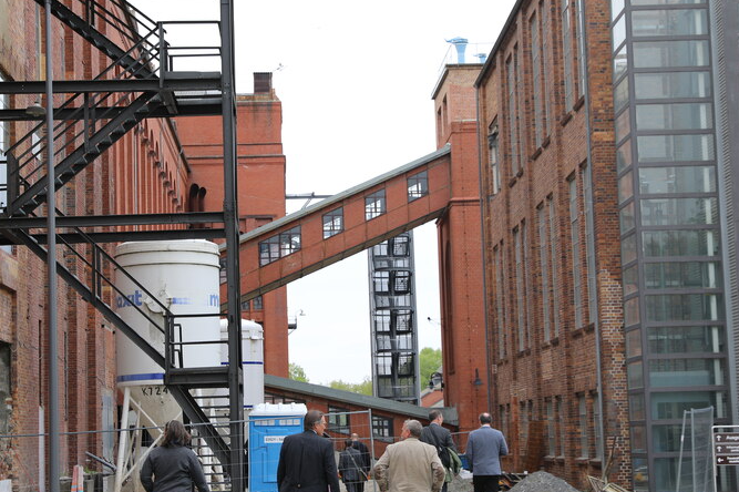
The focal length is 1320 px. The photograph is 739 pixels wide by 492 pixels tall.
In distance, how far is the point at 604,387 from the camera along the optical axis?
2752 cm

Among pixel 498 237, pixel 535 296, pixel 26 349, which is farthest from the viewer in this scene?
pixel 498 237

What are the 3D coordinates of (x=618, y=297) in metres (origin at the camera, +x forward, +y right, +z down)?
(27.37, 5.14, 1.06)

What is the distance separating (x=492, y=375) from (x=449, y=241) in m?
9.44

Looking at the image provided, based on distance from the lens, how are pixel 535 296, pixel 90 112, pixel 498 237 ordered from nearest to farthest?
pixel 90 112
pixel 535 296
pixel 498 237

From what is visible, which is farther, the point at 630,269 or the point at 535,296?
the point at 535,296

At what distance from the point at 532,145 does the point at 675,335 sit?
38.8 feet

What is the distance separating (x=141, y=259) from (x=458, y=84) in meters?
37.4

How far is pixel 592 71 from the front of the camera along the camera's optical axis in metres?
28.1

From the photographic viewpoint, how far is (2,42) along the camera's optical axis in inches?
936

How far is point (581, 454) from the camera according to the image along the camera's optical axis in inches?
1222

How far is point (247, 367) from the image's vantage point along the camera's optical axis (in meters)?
30.3

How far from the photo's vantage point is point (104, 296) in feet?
110

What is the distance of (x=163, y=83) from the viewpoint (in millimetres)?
20319

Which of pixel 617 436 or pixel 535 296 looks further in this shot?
pixel 535 296

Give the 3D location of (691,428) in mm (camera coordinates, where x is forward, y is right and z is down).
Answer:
(23976, 5822, 3294)

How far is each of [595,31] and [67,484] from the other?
1472cm

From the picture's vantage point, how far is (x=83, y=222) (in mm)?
20198

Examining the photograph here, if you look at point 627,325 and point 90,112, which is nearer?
point 90,112

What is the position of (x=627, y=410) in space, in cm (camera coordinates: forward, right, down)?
(2682, 522, 333)

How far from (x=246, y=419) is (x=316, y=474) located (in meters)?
9.22

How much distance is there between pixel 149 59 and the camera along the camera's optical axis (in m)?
21.1

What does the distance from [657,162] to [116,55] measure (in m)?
11.4
